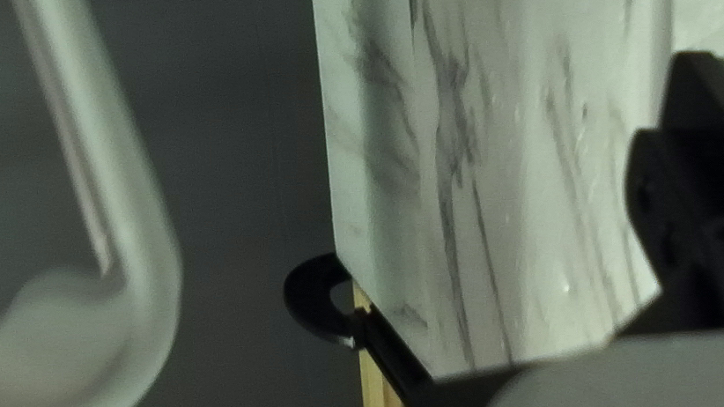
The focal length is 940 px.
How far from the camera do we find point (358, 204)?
0.647 meters

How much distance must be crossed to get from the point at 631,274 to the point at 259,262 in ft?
1.632

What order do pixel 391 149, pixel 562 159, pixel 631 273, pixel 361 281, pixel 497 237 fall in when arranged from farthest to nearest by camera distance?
1. pixel 361 281
2. pixel 391 149
3. pixel 497 237
4. pixel 562 159
5. pixel 631 273

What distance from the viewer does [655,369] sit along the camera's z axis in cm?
8.1

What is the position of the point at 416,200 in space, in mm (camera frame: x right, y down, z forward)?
(31, -2, 553)

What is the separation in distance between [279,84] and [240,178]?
8.5cm

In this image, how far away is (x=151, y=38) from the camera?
0.716 metres

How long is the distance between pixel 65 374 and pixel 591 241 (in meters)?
0.273

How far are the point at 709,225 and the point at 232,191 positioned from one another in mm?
686

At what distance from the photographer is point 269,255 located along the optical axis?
827mm

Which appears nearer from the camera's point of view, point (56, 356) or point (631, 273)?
point (56, 356)

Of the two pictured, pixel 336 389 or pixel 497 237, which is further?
pixel 336 389

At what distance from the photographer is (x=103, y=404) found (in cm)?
14.8

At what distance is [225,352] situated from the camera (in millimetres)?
853

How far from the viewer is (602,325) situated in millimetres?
397

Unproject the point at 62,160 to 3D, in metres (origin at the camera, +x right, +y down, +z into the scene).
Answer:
(-0.226, -0.033, 0.729)

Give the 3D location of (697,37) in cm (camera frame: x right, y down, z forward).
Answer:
(10.3, -5.1, 29.7)

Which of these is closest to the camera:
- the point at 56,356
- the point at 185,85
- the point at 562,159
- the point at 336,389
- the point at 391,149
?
the point at 56,356

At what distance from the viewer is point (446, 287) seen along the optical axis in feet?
1.783

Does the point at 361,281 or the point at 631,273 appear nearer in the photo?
the point at 631,273

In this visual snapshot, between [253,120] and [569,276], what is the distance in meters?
0.411

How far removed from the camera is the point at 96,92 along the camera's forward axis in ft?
0.506

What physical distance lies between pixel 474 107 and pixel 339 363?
494 mm
